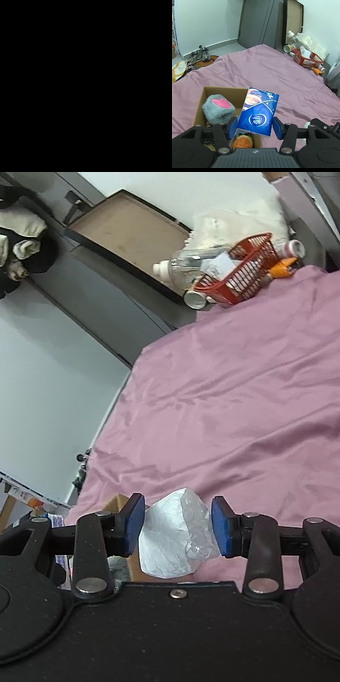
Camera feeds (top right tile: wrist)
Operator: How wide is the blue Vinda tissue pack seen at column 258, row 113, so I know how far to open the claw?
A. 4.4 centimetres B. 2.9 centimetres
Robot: A
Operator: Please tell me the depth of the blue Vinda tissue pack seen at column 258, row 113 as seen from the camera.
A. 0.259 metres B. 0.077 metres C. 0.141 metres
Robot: C
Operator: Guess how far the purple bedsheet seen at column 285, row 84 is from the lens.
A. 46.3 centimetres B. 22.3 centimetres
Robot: A
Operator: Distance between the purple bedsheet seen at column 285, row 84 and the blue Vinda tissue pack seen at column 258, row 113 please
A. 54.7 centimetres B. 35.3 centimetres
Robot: B
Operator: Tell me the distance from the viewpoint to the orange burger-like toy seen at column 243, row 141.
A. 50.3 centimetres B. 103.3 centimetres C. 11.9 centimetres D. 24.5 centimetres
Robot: D
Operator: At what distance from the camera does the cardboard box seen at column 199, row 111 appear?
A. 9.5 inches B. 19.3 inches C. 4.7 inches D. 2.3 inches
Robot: A
